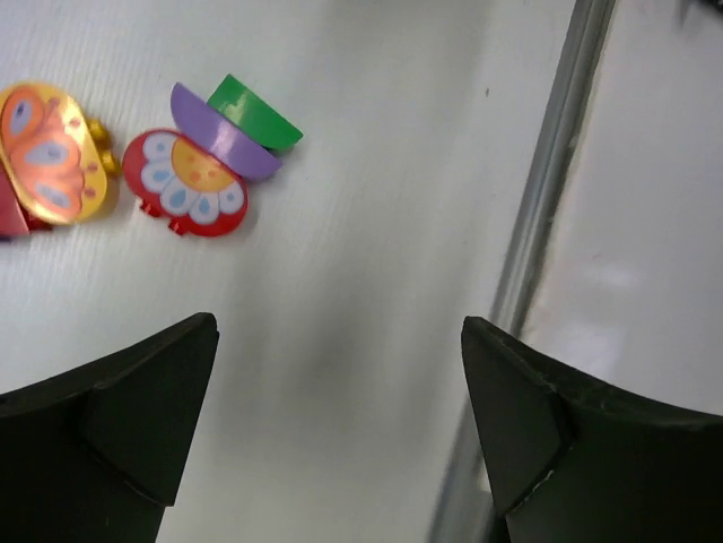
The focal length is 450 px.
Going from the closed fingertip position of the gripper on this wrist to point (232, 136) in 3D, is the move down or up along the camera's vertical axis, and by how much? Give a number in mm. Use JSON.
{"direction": "up", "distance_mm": 88}

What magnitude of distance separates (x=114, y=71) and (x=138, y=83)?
0.012 m

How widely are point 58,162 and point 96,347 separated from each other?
101 mm

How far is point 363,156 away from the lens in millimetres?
280

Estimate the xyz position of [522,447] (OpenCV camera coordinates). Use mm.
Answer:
(37, 37, 96)

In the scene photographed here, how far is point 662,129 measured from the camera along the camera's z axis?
1.155ft

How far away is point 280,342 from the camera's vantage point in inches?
10.81

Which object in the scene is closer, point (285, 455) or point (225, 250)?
point (225, 250)

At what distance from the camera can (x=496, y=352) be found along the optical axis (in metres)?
0.113

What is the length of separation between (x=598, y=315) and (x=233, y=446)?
289 mm

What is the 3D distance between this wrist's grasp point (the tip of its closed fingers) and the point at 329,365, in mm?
143

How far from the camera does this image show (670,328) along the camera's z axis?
1.236 ft

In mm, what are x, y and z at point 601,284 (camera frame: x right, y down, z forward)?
(196, 7, 348)

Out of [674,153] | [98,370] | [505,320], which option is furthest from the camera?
[674,153]

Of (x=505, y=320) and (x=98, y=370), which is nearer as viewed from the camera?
(x=98, y=370)

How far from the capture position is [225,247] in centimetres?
25.9

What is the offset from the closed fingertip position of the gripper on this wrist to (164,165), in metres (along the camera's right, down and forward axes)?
(-0.087, -0.071, 0.067)

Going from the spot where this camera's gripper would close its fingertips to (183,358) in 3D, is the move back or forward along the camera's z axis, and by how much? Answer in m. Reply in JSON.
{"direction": "back", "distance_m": 0.027}

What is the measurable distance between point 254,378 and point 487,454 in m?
0.180

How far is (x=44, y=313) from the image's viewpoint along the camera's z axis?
0.233 metres

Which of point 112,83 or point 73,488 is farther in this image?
point 112,83

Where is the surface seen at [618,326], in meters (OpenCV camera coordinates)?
(0.216, 0.041, 0.358)

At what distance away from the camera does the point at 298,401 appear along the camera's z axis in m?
0.282

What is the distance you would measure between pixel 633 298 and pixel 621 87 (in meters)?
0.165

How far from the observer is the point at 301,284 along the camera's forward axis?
0.275 m

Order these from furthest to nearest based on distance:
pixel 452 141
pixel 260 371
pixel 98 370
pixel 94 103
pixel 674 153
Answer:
pixel 674 153 → pixel 452 141 → pixel 260 371 → pixel 94 103 → pixel 98 370

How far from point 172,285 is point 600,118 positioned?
326 millimetres
